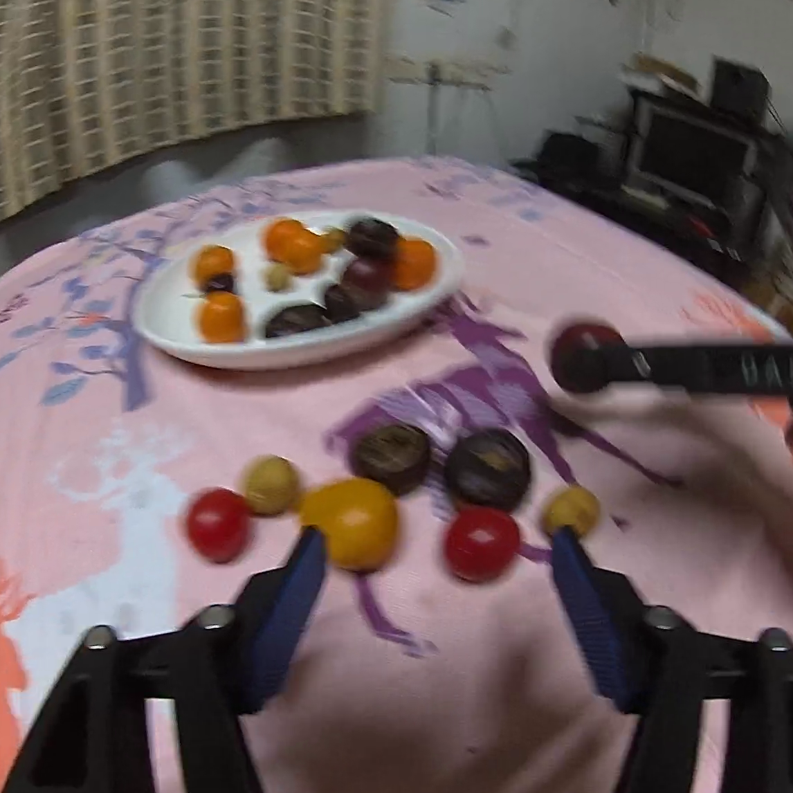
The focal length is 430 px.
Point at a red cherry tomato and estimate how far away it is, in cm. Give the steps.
Pixel: (481, 544)
Edges: (442, 540), (520, 551)
Size in the image = √((520 - 442)² + (551 - 540)²) = 79 px
Real size ≈ 3.1 cm
Depth = focal length × real size / size in the image = 430 × 3.1 / 79 = 16.9 cm
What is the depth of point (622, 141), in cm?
120.2
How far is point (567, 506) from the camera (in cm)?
17.0
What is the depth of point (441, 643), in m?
0.146
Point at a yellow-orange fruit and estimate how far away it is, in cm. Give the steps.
Pixel: (355, 523)
Edges: (339, 480), (366, 572)
Size in the image = √((366 - 339)² + (572 - 480)²) = 96 px
Real size ≈ 3.6 cm
Depth = focal length × real size / size in the image = 430 × 3.6 / 96 = 16.1 cm
